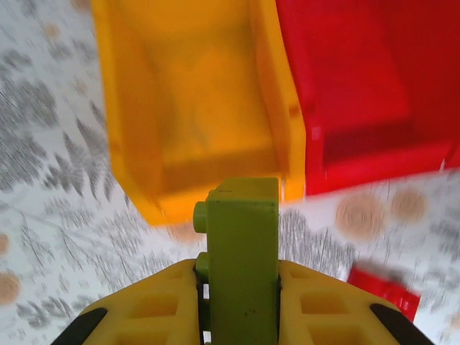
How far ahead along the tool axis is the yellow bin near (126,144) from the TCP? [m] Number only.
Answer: 0.098
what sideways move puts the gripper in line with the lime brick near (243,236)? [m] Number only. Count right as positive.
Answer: 0.001
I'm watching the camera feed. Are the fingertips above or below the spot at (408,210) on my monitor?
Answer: Below
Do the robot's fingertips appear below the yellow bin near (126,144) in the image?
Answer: Yep
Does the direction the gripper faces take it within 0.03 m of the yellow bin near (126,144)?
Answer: Nope
